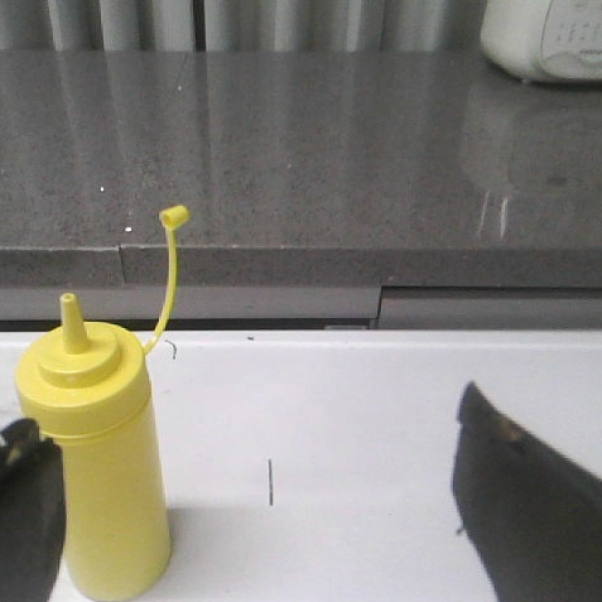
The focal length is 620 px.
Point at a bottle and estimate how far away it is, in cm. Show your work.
Location: (81, 377)
Edge pixels: (19, 396), (151, 404)
Size in pixels = √((151 - 19)² + (404 - 396)²) = 132 px
True size ≈ 6.2 cm
Distance from the camera = focal length · true size / size in pixels = 620 · 6.2 / 132 = 29.1 cm
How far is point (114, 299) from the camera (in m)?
0.552
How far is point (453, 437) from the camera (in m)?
0.470
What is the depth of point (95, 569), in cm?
34.8
